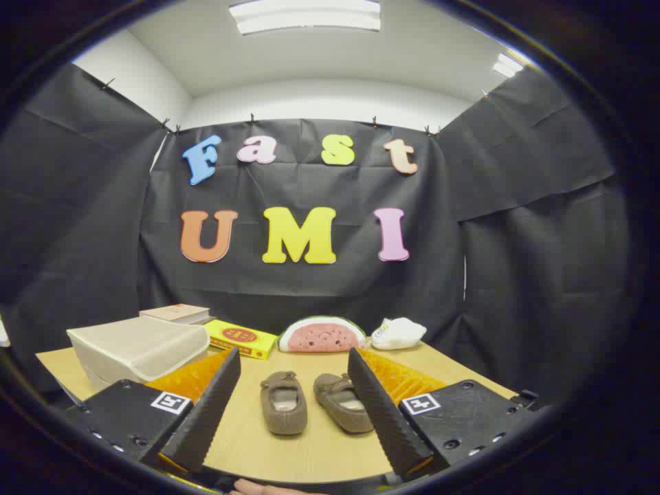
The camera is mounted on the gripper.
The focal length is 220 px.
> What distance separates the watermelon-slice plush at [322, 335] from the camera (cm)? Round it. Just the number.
68
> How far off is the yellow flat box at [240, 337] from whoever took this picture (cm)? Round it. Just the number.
64
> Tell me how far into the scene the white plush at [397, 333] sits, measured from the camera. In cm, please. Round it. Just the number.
68
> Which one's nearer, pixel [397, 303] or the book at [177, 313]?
book at [177, 313]
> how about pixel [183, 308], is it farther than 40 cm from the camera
yes
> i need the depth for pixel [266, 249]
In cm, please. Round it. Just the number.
103
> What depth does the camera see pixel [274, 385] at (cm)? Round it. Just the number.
34
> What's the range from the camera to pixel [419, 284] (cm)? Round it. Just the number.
104
